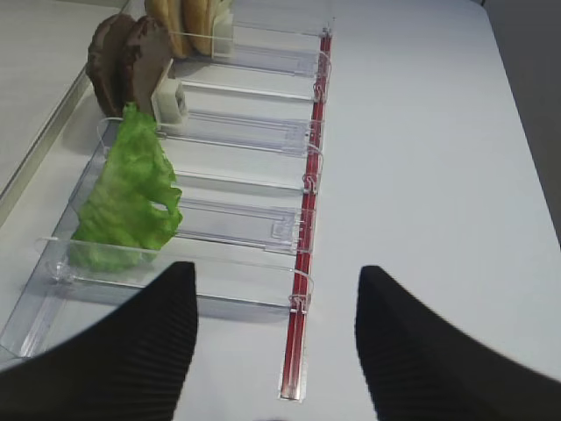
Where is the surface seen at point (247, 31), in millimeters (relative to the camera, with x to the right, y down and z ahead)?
(-41, -191, 495)

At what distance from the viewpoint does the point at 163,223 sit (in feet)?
0.90

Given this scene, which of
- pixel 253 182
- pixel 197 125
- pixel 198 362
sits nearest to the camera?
pixel 198 362

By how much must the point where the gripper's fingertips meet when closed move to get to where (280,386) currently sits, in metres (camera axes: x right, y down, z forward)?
(-0.001, 0.092, 0.144)

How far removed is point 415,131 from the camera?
41.1 cm

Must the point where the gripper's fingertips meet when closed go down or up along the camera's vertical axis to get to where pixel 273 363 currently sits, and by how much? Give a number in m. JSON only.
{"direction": "down", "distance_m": 0.081}

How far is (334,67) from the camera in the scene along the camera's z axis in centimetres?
46.4

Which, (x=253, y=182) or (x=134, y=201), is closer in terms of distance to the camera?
(x=134, y=201)

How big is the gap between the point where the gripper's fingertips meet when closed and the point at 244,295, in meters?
0.19

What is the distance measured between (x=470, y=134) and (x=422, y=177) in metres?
0.08

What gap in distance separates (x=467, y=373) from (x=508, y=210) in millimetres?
334

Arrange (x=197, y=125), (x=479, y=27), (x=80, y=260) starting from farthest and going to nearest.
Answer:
(x=479, y=27), (x=197, y=125), (x=80, y=260)

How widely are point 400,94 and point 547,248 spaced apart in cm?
19.9

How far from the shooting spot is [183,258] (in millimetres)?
315

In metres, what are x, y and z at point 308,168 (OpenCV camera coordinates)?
(0.023, -0.025, 0.375)

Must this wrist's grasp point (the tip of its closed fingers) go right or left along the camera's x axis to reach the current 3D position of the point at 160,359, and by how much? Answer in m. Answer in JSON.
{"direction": "left", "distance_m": 0.025}

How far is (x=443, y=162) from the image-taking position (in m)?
0.39

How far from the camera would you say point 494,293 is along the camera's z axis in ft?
1.03

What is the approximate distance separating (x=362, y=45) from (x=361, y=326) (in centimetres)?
43.7

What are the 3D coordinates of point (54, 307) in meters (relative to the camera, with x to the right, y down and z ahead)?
(-0.152, 0.073, 0.287)

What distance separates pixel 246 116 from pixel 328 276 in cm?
18.0

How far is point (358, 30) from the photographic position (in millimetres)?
509

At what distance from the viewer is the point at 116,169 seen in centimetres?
27.2

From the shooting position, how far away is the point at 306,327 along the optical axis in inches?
11.41

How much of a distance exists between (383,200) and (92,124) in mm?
268

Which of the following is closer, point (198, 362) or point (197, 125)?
point (198, 362)
